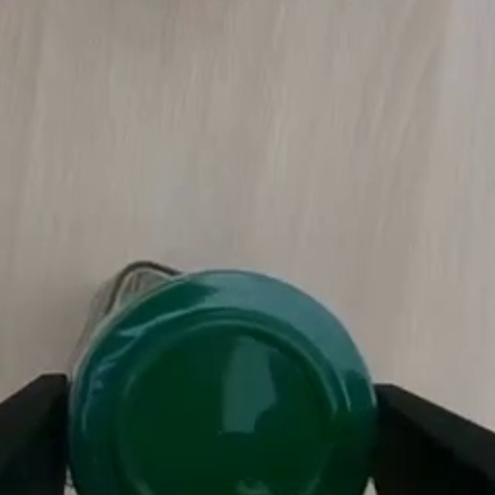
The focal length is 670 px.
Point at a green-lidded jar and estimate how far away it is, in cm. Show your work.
Position in the image: (222, 400)
Edge pixels: (70, 414), (371, 444)
Apparent size = √((371 - 70)² + (444 - 414)²) = 302 px
True size ≈ 4.3 cm
Depth = focal length · true size / apparent size = 670 · 4.3 / 302 = 9.5 cm
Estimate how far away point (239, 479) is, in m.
0.093
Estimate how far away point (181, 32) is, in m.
0.204
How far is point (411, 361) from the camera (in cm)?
21.0
